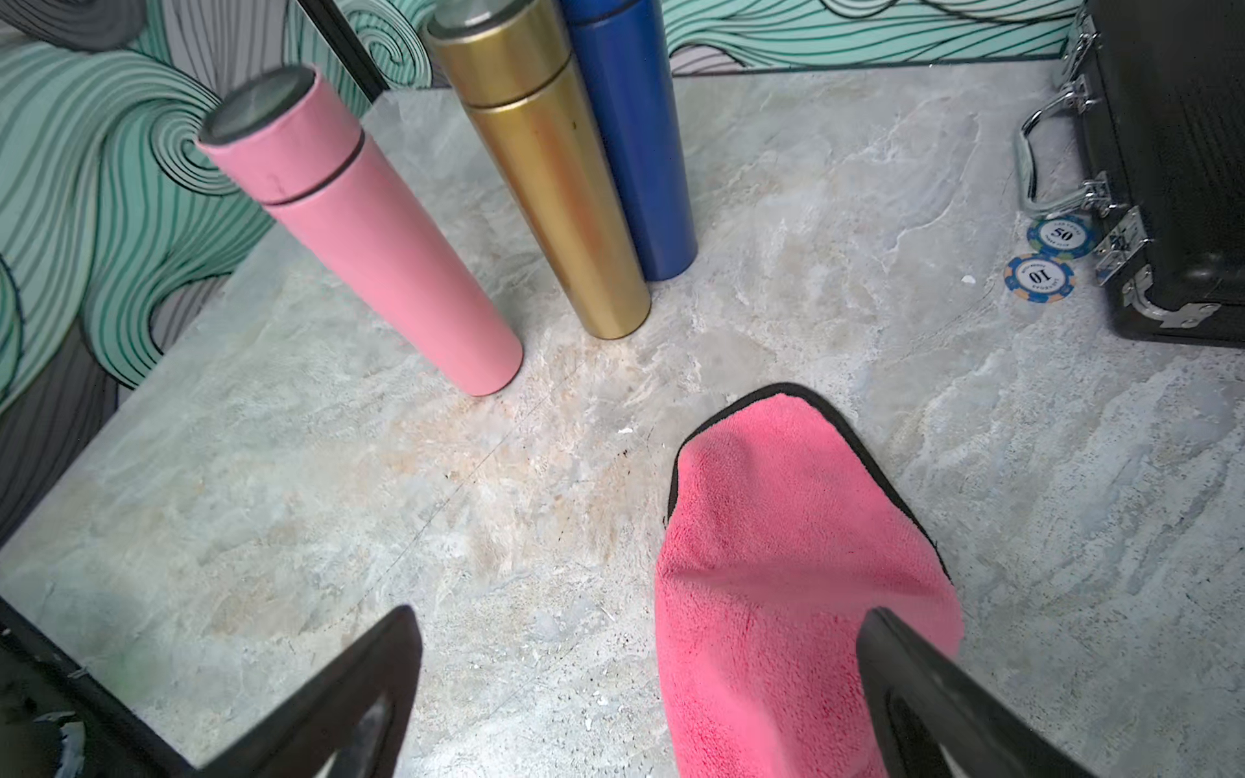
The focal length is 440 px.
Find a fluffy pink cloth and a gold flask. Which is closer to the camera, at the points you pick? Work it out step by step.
Fluffy pink cloth: pixel (793, 546), depth ≈ 24.7 cm
Gold flask: pixel (499, 44), depth ≈ 19.2 cm
Comparison: 19.2 < 24.7
Closer: gold flask
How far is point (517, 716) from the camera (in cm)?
26.5
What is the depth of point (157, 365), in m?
0.527
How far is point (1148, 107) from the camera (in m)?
0.281
